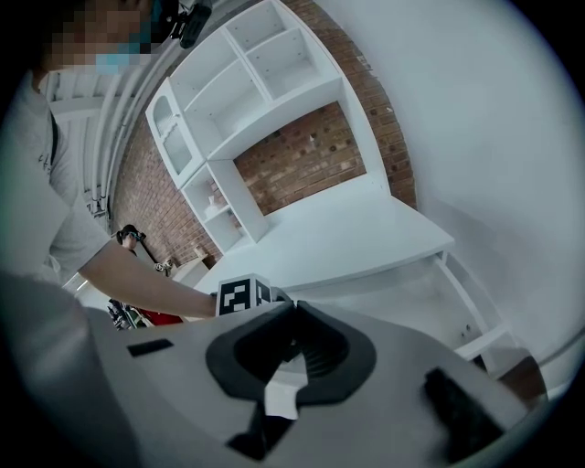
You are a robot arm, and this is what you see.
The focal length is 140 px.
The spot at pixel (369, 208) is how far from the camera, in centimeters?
49.4cm
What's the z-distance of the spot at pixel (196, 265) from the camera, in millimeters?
1221mm
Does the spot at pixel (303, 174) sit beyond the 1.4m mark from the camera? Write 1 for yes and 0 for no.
0
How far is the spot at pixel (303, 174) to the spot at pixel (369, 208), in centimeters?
50.3cm
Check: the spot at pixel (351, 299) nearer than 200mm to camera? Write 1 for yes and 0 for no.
0
